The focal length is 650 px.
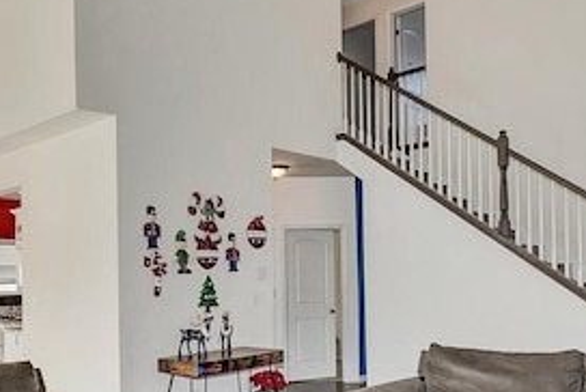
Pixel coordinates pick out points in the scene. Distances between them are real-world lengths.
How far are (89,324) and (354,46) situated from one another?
620cm

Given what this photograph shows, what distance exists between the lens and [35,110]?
5054 mm

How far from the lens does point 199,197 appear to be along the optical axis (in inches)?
215

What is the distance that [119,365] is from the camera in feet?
15.6

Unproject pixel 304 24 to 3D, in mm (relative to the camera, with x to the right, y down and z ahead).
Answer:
(93, -1687, 6744)

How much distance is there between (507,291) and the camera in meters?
5.73

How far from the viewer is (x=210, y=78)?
566 centimetres

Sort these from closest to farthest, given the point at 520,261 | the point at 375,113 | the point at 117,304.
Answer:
the point at 117,304
the point at 520,261
the point at 375,113

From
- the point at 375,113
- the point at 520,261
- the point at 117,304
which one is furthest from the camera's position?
the point at 375,113

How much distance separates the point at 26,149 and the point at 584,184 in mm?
5273

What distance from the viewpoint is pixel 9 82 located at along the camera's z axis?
541 centimetres

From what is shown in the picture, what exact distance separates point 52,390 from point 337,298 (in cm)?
396

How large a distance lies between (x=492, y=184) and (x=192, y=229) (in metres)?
2.98

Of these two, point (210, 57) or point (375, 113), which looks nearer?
point (210, 57)

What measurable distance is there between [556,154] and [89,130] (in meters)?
4.46

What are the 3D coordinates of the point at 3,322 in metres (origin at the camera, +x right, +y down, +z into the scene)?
(-3.54, 1.54, 7.59)

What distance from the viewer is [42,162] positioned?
573 cm

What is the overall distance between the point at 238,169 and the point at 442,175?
2.14 m

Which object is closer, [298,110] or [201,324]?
[201,324]

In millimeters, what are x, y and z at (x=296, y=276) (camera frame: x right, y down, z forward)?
(21, 1023, 8120)

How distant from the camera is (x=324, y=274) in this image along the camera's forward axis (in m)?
8.31

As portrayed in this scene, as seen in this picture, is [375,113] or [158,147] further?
[375,113]

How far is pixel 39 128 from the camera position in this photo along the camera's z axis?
17.1ft
